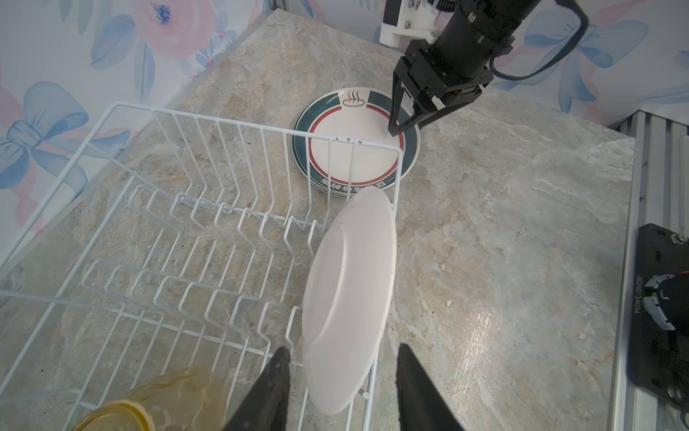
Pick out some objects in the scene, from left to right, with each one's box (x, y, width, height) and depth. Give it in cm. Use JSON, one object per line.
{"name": "white wire dish rack", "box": [0, 103, 403, 327], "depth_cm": 32.9}
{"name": "white plate", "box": [292, 87, 128, 109], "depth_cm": 38.3}

